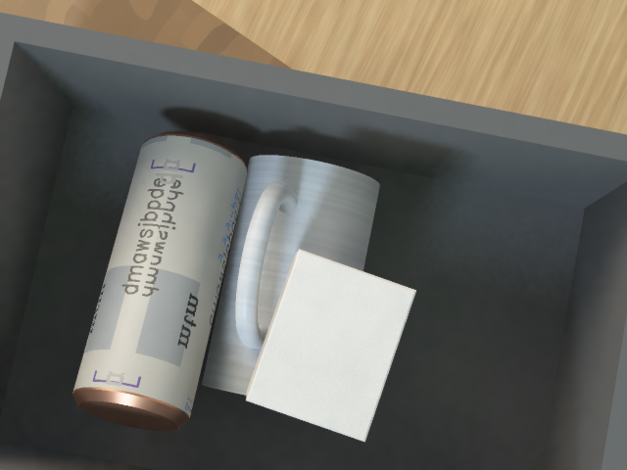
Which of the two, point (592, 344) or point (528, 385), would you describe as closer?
point (592, 344)

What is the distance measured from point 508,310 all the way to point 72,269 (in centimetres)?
22.9

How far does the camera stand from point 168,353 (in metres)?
0.486

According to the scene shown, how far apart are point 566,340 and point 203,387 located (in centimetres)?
18.8

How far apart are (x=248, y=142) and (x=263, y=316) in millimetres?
117

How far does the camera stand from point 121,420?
50.8 cm

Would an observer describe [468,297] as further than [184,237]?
Yes

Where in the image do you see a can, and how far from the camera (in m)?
(162, 283), 0.495 m

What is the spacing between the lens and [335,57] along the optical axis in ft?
1.978

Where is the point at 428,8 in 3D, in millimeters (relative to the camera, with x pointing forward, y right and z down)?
(607, 63, -124)

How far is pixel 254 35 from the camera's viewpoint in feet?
1.983

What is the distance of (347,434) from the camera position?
1.456ft

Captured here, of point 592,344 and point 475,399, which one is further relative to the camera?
point 475,399

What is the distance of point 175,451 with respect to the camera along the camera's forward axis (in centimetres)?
57.2

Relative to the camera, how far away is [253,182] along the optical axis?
1.763ft

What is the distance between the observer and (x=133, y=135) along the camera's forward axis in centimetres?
59.3

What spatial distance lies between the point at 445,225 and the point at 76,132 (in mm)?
202

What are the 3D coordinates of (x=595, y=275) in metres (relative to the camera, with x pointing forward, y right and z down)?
(0.534, 0.135, 0.020)
